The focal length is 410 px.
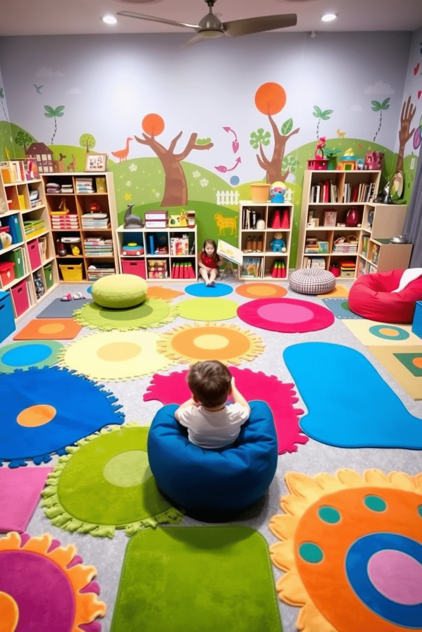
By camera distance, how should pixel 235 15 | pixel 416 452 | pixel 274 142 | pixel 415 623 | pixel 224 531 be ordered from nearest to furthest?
pixel 415 623 < pixel 224 531 < pixel 416 452 < pixel 235 15 < pixel 274 142

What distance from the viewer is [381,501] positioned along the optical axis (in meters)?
2.34

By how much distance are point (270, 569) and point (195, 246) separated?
475 cm

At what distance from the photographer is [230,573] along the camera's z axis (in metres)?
1.95

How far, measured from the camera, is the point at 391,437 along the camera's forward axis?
2848mm

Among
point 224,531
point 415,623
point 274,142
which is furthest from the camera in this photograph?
point 274,142

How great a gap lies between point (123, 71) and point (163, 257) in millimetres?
2603

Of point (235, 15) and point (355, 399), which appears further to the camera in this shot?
point (235, 15)

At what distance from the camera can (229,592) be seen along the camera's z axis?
6.12 ft

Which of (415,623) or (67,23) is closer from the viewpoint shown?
(415,623)

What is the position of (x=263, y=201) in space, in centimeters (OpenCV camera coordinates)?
(77, -168, 598)

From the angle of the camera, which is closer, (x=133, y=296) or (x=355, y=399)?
(x=355, y=399)

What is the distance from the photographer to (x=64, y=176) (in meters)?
5.87

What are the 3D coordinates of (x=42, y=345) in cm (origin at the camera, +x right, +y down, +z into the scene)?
(-176, 31, 424)

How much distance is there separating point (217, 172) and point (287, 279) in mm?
1954

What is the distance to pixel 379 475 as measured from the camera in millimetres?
2531

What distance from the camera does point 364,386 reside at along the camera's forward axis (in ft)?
11.4

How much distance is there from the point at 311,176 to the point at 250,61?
5.82ft

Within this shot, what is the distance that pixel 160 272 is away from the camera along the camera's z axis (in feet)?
20.7

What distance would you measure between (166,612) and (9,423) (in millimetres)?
1844

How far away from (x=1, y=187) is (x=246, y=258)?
11.3 feet

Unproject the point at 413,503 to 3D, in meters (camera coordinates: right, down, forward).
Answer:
(1.16, 1.08, 2.33)

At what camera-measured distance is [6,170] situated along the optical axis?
15.8 feet
